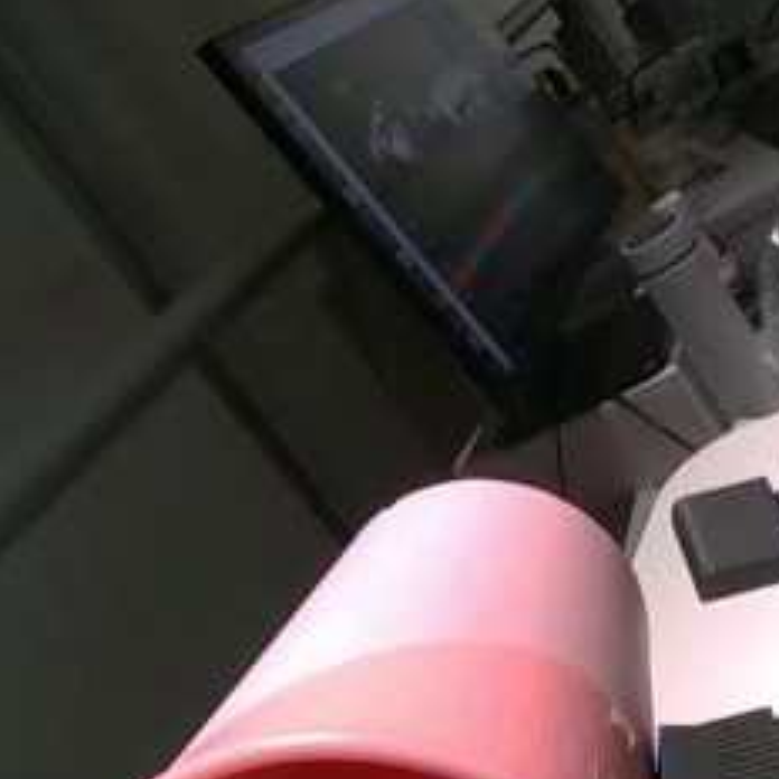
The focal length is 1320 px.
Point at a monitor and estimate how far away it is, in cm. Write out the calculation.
Location: (387, 92)
Opposite edges: (314, 2), (565, 300)
Size in pixels = sqrt((565 - 314)^2 + (300 - 2)^2) = 390 px
Real size: about 35.0 cm
Depth = focal length * real size / size in pixels = 1320 * 35.0 / 390 = 118.5 cm
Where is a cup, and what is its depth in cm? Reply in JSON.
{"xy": [444, 716], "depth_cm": 12.5}
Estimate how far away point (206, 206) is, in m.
1.54
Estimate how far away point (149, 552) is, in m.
1.20
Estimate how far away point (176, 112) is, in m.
1.57
